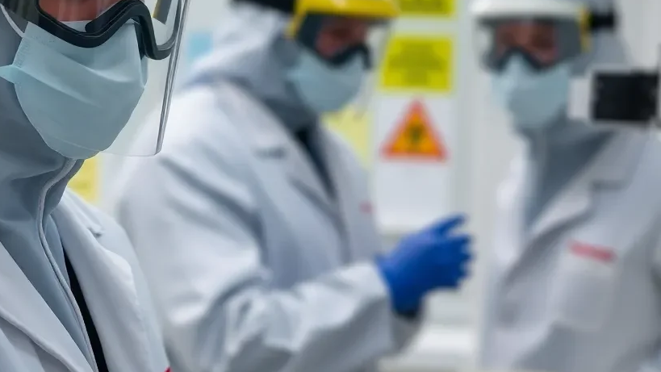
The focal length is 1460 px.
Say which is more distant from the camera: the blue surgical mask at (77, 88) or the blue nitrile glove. the blue nitrile glove
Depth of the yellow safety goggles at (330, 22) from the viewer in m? 1.79 metres
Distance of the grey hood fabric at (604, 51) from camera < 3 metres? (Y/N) Y
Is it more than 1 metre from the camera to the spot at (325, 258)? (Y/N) Y
